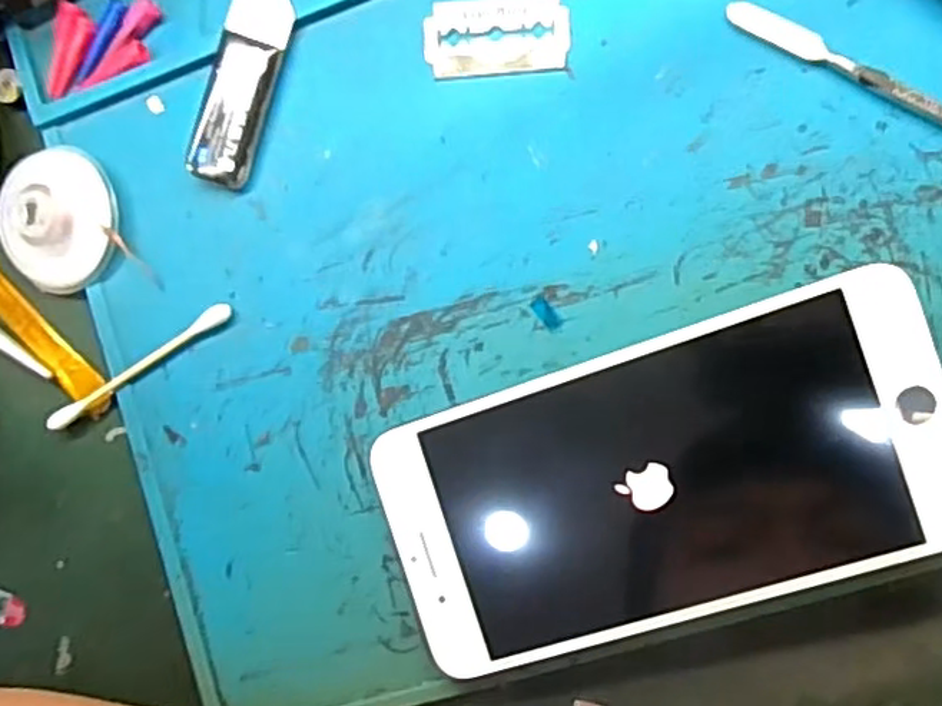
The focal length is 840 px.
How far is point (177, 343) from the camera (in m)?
0.26
